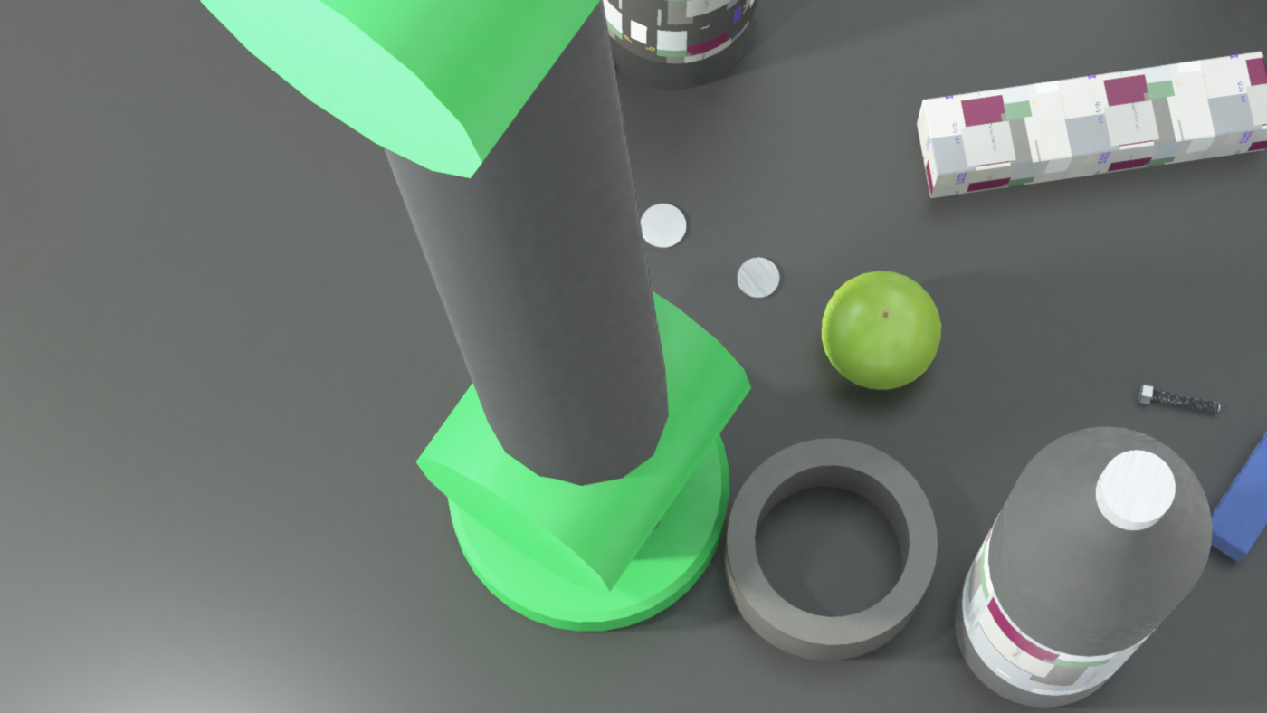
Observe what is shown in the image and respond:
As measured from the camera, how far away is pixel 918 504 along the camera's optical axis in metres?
1.523

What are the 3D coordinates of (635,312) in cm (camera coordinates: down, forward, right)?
(-1.7, 120.9, 0.1)

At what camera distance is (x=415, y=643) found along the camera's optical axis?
1.554 metres

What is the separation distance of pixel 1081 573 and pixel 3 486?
579mm

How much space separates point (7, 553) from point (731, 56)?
0.451 m

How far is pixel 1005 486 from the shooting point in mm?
1574

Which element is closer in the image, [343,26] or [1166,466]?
[343,26]

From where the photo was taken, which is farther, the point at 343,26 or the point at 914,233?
the point at 914,233

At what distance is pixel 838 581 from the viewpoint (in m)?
1.561

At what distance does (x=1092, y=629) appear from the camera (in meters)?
1.330

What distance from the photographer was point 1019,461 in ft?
5.175

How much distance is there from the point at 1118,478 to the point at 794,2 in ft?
1.530

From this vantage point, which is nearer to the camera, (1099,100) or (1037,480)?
(1037,480)

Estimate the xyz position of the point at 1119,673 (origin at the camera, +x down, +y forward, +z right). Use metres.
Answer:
(0.159, 1.549, 0.243)

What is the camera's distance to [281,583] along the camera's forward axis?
1.562 meters

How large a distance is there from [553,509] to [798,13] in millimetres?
392

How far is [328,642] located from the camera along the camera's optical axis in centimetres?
155.4
